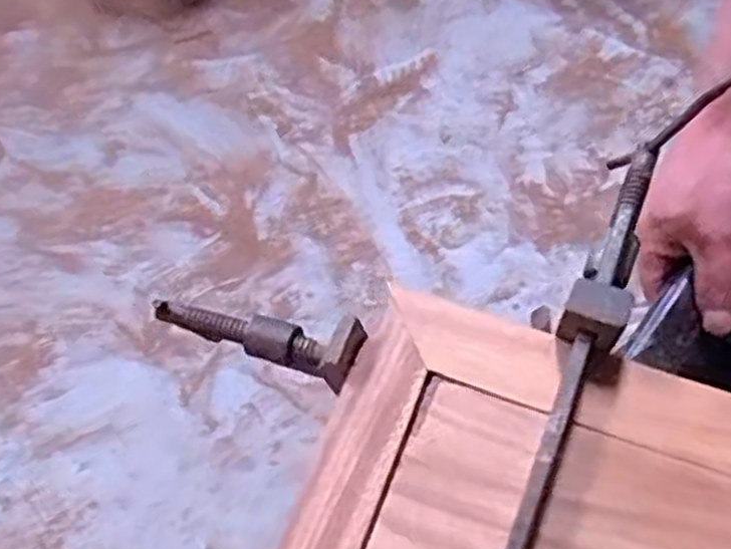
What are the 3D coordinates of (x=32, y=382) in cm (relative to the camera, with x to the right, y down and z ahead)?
(-49.9, 16.7, 118.2)

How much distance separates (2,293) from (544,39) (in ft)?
3.191

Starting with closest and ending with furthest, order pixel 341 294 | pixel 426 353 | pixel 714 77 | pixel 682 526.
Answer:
pixel 682 526 < pixel 426 353 < pixel 714 77 < pixel 341 294

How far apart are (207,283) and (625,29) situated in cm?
80.0

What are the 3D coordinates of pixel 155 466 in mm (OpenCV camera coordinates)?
(-301, 279, 1117)

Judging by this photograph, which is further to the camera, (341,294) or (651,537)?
(341,294)

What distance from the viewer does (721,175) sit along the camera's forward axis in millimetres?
410

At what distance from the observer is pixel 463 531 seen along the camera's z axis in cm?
32.4

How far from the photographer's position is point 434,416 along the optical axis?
0.348 metres

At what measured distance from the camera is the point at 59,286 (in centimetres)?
124.6

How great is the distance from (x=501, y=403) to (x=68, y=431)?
0.962 metres

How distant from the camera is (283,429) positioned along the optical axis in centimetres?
111.2

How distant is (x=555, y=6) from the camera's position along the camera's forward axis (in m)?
1.349

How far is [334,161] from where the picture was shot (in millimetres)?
1285

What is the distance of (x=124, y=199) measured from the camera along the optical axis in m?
1.301

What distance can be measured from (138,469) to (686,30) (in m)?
1.090

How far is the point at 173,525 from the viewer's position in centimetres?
107.4

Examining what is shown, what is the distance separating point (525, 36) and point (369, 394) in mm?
1108

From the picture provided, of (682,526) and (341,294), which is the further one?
(341,294)

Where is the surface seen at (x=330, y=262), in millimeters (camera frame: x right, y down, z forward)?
(-52, -15, 1210)

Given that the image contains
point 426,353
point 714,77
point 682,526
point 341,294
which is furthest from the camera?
point 341,294

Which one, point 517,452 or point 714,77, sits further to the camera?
point 714,77

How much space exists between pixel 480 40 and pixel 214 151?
1.580 feet
